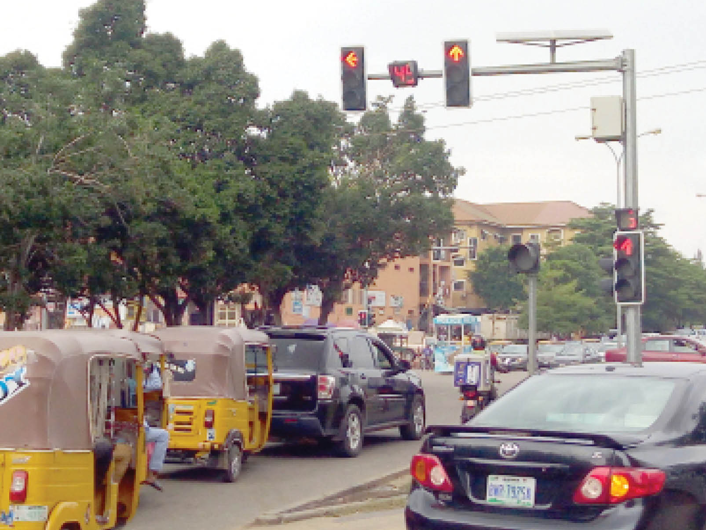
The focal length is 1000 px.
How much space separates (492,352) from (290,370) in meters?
6.47

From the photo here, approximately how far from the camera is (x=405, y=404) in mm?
17097

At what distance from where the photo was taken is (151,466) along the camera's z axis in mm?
9906

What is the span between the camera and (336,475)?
13.3 m

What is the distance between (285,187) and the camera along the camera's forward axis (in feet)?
96.7

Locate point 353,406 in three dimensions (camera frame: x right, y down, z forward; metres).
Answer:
(0.00, 2.14, 15.18)

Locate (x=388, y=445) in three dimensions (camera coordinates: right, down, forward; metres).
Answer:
(0.60, 3.06, 16.91)

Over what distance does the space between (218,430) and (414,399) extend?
5875 mm

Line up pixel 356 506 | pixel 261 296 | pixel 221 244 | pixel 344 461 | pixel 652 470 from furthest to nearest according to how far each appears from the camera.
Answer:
pixel 261 296
pixel 221 244
pixel 344 461
pixel 356 506
pixel 652 470

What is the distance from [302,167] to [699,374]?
78.1 feet

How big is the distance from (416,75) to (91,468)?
841 centimetres

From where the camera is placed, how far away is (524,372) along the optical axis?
48.9 meters

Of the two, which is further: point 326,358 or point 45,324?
point 45,324

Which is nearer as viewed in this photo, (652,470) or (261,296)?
(652,470)

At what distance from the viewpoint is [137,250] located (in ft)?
72.2

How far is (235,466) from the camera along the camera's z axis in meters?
12.7

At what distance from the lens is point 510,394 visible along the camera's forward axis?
7.09 m

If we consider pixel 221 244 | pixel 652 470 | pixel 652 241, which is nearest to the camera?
pixel 652 470

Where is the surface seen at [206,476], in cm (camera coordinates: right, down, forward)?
(-190, 276, 1303)

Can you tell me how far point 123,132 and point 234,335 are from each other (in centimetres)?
894

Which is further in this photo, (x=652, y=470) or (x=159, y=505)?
(x=159, y=505)

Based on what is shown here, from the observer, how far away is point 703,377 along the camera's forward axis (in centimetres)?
657

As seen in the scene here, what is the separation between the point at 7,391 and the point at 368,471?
23.5 ft
